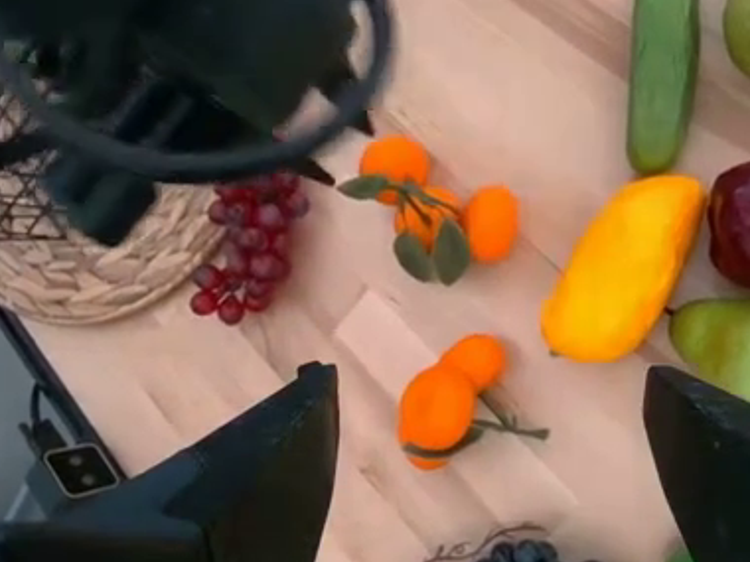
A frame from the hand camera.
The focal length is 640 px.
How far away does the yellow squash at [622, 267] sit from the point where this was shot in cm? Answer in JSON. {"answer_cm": 32.9}
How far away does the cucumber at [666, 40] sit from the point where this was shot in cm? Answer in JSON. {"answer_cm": 35.1}
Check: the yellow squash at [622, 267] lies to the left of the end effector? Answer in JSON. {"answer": false}
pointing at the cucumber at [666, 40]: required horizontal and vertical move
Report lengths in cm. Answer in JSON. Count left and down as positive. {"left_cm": -11.4, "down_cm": -5.7}
